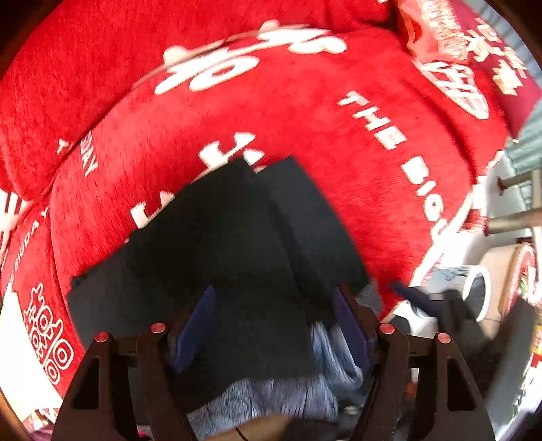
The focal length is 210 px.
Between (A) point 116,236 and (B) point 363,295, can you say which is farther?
(A) point 116,236

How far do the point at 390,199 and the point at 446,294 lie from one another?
5.01 inches

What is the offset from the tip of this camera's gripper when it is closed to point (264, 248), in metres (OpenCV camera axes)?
(-0.007, -0.021, 0.037)

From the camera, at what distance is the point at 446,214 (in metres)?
0.23

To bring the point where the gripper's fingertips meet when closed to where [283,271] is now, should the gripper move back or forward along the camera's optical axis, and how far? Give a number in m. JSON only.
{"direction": "forward", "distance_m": 0.034}

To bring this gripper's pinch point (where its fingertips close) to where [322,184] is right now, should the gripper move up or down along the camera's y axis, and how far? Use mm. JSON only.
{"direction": "up", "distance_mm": 85}

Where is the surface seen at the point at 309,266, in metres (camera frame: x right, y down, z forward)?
(0.030, 0.029, 0.167)

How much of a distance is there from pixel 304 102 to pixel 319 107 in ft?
0.07

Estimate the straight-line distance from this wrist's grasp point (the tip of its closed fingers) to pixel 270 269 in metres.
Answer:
0.03

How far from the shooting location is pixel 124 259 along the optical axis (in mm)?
176

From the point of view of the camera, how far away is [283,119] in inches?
8.98

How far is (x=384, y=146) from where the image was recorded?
0.750 feet

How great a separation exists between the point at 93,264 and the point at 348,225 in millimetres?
314

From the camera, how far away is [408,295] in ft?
0.52

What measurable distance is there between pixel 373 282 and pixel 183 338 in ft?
0.54

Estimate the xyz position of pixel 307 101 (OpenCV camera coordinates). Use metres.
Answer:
(0.046, -0.171, 0.237)

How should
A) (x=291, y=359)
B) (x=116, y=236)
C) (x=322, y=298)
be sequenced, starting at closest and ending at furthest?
(x=291, y=359), (x=322, y=298), (x=116, y=236)

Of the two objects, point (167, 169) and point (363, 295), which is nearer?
point (363, 295)

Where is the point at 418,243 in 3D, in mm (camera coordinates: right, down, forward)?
(187, 16, 222)

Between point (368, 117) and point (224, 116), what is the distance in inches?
7.57

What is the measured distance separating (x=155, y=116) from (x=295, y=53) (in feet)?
0.85

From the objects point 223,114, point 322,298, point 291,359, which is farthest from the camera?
point 223,114

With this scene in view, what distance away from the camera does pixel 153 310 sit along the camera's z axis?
0.528 ft

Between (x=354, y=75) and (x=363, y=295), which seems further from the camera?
(x=354, y=75)

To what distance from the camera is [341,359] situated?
12.8 cm

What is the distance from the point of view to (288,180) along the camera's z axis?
7.20 inches

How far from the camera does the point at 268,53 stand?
0.27 meters
